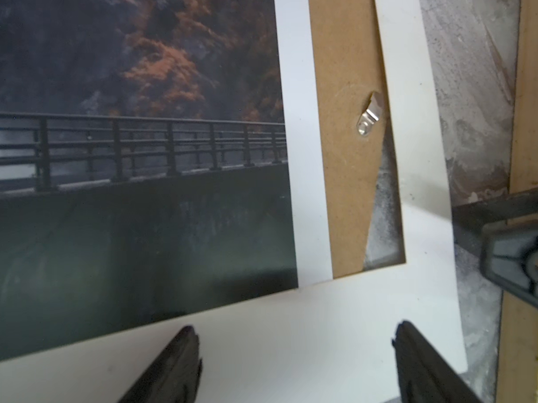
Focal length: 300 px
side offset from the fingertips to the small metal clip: 3.7 centimetres to the right
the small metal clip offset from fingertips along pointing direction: 7.8 centimetres
